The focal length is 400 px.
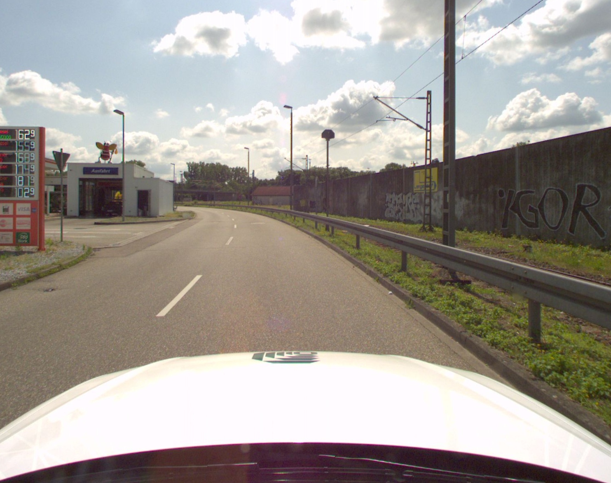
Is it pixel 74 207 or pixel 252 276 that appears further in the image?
pixel 74 207

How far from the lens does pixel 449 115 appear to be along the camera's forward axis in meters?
7.23

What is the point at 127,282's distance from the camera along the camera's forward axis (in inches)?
304

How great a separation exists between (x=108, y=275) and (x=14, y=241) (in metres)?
4.75

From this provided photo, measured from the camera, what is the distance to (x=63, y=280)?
810cm

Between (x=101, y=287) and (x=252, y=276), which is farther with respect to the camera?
(x=252, y=276)

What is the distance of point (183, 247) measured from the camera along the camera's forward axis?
1359 centimetres

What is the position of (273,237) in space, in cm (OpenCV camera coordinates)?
(-143, -22, 1716)

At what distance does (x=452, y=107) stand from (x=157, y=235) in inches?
577

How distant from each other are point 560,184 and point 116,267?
15.7 meters

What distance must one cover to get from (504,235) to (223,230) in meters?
13.6

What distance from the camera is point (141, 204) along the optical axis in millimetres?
35854

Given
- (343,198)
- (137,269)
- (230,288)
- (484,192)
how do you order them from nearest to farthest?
1. (230,288)
2. (137,269)
3. (484,192)
4. (343,198)

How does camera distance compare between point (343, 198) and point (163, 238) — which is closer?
point (163, 238)

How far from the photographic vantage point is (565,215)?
15491 mm

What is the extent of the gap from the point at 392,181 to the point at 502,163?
12.6m

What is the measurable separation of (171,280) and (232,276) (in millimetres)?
1199

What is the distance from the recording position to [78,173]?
3166 cm

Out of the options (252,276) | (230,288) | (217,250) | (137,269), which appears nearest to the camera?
(230,288)

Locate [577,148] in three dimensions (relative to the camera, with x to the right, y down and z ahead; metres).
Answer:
(9.66, -3.34, 14.77)

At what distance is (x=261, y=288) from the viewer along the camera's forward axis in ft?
23.3

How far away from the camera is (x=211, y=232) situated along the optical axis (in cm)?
1982

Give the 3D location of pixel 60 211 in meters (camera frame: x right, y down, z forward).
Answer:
(-8.41, -1.02, 13.08)
